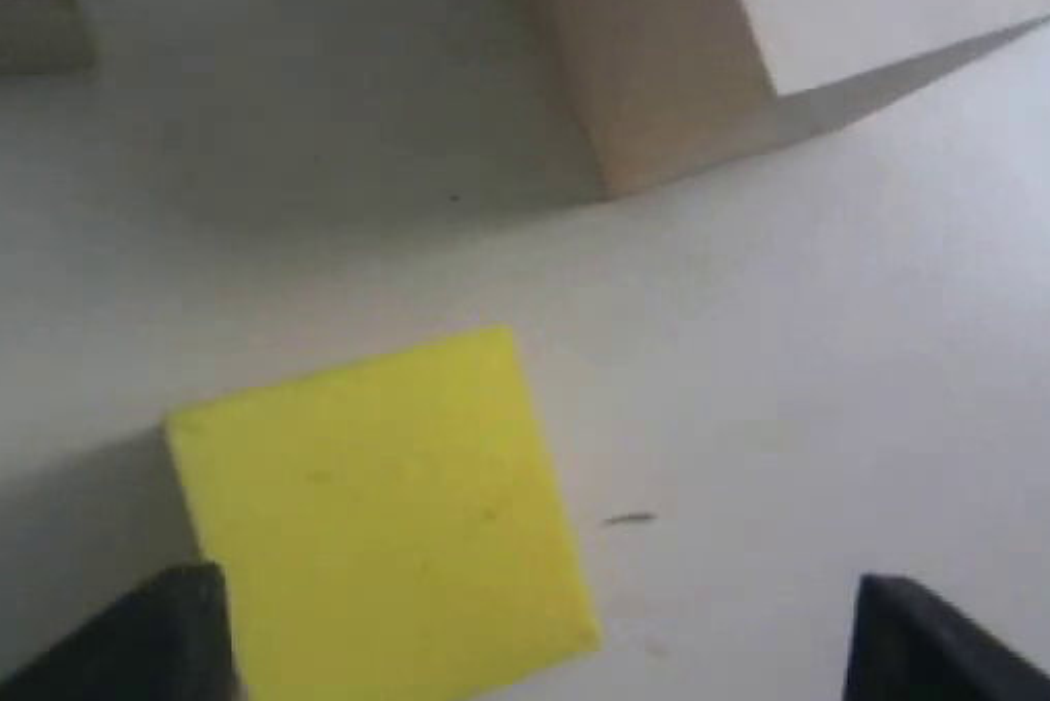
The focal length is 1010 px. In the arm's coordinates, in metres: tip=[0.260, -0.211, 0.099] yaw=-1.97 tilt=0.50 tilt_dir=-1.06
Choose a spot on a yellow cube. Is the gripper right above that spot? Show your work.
Yellow cube: pixel (373, 501)
Going straight down, the gripper lands at: (448, 571)
Error right in the image ≈ -0.013 m
Error up in the image ≈ 0.012 m
Image right, in the arm's axes = (cos(yaw), sin(yaw)) = (cos(-1.97), sin(-1.97)) = (-0.389, -0.921)
Image up, in the arm's axes = (-sin(yaw), cos(yaw)) = (0.921, -0.389)
Move = error right × image right + error up × image up = -0.013 × (-0.389, -0.921) + 0.012 × (0.921, -0.389) = (0.016, 0.007) m
New position = tip + move = (0.260, -0.211) + (0.016, 0.007) = (0.276, -0.204) m
Distance to move = √(0.016² + 0.007²) = 0.017 m
Lined up (within 0.02 m)? 0.017 < 0.02, so yes
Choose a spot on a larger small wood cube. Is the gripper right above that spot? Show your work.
Larger small wood cube: pixel (718, 42)
Going straight down, the gripper lands at: (448, 571)
Error right in the image ≈ 0.052 m
Error up in the image ≈ 0.096 m
Image right, in the arm's axes = (cos(yaw), sin(yaw)) = (cos(-1.97), sin(-1.97)) = (-0.389, -0.921)
Image up, in the arm's axes = (-sin(yaw), cos(yaw)) = (0.921, -0.389)
Move = error right × image right + error up × image up = 0.052 × (-0.389, -0.921) + 0.096 × (0.921, -0.389) = (0.068, -0.085) m
New position = tip + move = (0.260, -0.211) + (0.068, -0.085) = (0.328, -0.296) m
Distance to move = √(0.068² + (-0.085)²) = 0.109 m
Lined up (within 0.02 m)? 0.109 ≥ 0.02, so no
